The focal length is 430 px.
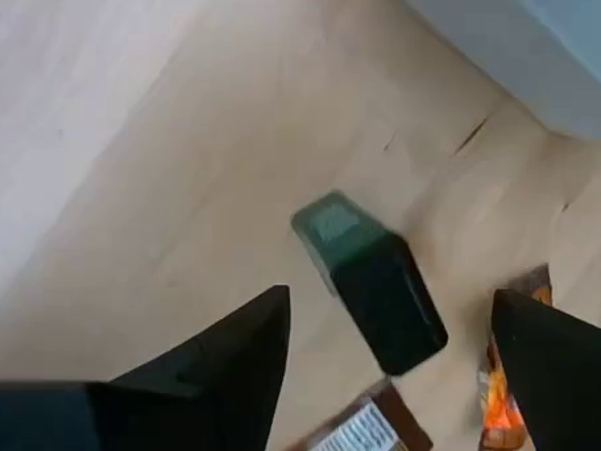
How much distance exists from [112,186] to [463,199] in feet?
0.613

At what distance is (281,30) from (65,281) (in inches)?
6.15

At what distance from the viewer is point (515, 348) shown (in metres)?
0.086

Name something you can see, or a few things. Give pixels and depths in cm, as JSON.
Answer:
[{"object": "dark grey cube box", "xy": [372, 290], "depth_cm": 15.4}]

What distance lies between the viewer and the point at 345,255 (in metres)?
0.156

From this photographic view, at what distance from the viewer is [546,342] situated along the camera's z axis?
74 mm

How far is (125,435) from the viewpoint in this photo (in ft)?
0.140

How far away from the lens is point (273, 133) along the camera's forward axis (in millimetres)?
213

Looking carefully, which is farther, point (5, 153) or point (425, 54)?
point (425, 54)

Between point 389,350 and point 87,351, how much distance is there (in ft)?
0.512

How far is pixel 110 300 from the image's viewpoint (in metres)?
0.220

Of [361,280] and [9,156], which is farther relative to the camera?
[9,156]

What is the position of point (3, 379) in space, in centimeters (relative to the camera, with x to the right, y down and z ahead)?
(-14.5, 7.5, 22.1)

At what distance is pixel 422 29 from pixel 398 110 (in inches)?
1.62

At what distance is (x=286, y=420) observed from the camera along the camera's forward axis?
10.34 inches

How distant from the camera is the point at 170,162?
0.207 metres

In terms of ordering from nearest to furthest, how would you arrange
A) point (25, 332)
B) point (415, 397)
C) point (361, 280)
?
point (361, 280)
point (25, 332)
point (415, 397)

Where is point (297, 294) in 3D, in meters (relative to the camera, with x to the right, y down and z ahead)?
(-0.001, 0.039, 0.240)
